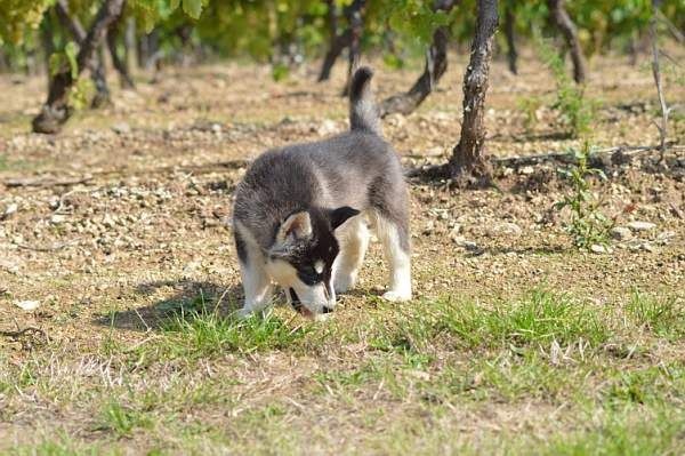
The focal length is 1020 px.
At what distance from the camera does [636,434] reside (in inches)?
164

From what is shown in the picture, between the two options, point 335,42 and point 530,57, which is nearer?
point 335,42

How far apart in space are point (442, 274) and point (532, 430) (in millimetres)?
2657

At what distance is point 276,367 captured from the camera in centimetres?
530

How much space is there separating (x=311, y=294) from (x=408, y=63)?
11791 millimetres

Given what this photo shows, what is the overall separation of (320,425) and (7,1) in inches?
389

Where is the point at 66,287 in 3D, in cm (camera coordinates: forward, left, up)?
(696, 188, -41)

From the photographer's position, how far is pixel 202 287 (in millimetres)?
6895

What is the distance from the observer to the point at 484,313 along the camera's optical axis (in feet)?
18.5

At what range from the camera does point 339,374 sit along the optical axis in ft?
16.7

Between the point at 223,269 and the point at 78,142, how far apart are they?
19.0 feet

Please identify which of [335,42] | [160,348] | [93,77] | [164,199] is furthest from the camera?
[335,42]

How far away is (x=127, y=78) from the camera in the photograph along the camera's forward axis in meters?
19.4

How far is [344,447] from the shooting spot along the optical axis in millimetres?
4273

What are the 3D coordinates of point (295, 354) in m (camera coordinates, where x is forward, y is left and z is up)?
(5.45, 0.25, -0.68)

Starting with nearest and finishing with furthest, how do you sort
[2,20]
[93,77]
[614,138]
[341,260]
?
[341,260], [614,138], [2,20], [93,77]

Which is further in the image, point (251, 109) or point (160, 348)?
point (251, 109)

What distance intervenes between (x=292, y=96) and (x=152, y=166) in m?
6.74

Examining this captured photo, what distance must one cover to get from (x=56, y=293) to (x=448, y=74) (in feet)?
48.8

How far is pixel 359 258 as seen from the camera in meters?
6.88

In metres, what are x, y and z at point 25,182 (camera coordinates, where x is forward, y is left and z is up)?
(9.96, 3.10, 0.45)

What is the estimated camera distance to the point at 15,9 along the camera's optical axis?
12859 millimetres
